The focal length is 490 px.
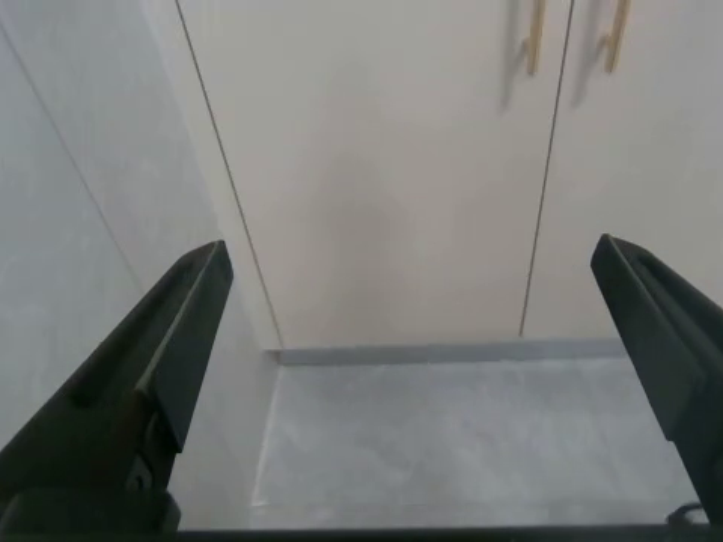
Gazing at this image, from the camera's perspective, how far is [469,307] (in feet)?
2.520

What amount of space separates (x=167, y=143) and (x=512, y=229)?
1.477 feet

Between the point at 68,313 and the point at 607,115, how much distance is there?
1.936 ft

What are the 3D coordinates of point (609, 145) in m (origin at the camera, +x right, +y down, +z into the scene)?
(0.305, -0.155, 0.585)

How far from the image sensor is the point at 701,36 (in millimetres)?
502

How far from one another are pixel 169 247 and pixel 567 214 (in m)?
0.506

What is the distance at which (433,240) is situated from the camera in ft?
2.237

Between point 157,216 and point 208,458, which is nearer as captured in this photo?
point 157,216

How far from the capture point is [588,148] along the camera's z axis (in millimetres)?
589

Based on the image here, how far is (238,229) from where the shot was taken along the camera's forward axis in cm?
67.3

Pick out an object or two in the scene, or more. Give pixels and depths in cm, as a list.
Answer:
- double cabinet doors (559,151): 59.2 cm

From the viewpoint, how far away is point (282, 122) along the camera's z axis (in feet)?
1.884

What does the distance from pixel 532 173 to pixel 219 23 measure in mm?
404

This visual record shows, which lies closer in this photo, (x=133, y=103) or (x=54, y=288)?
(x=54, y=288)

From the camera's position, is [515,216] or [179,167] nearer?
[179,167]

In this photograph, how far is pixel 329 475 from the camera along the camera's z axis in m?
0.779

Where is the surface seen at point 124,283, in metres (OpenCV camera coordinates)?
(-0.217, 0.012, 0.445)

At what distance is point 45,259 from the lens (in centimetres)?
35.1
